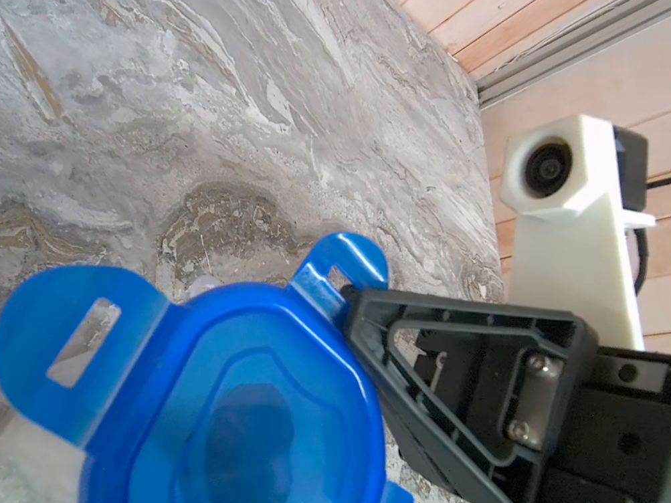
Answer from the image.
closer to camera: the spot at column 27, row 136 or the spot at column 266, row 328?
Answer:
The spot at column 266, row 328
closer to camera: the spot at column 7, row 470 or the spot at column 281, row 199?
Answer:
The spot at column 7, row 470
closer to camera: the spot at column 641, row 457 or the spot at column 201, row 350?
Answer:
The spot at column 201, row 350
